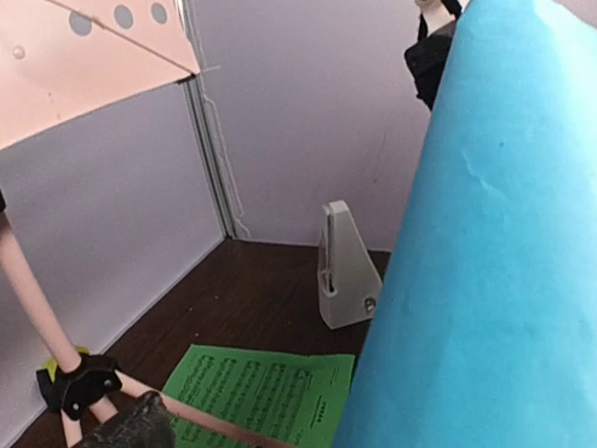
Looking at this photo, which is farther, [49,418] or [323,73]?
[323,73]

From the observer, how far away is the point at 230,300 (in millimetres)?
794

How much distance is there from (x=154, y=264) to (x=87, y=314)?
0.657 feet

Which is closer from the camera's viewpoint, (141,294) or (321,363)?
(321,363)

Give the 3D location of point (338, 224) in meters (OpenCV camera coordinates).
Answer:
(0.059, 0.001, 0.604)

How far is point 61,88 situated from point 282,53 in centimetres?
66.9

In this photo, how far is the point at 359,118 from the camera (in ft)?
2.633

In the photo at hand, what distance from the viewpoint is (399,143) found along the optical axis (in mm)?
790

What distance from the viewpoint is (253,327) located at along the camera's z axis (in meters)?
0.708

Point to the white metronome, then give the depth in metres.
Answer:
[348, 269], 0.630 metres

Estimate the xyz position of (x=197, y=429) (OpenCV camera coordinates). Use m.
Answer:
(-0.147, 0.289, 0.519)

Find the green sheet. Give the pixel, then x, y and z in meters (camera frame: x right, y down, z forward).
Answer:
(258, 392), at (-0.062, 0.249, 0.567)

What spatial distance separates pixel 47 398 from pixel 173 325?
1.696ft

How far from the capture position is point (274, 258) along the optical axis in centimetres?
90.9

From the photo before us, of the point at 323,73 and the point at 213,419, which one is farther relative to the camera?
the point at 323,73

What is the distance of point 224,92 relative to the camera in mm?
916

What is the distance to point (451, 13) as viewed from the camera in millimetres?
235

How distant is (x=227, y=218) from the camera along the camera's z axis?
3.514 ft

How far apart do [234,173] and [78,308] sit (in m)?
0.505
